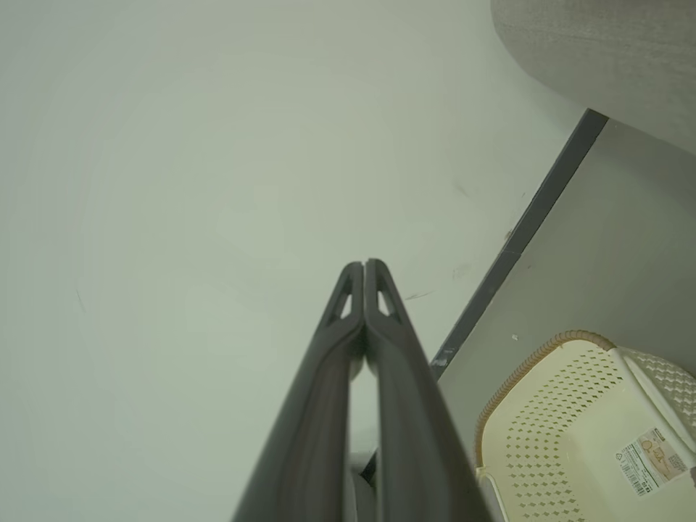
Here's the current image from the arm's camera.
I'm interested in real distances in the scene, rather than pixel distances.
**Measure how far the spot at (681, 99) and the spot at (158, 278) are from each other. Tell me briefly.**
Approximately 70.6 centimeters.

**Give me the range from the camera to the spot at (164, 215). Answer in a sentence.**
It's about 56.5 centimeters away.

**Depth estimate for the spot at (158, 278), please. Tell me briefly.**
Roughly 64.1 centimeters from the viewpoint.

**How far is the spot at (249, 255) from me, looking through this camera? Tell me briefly.**
63.9 centimeters from the camera.

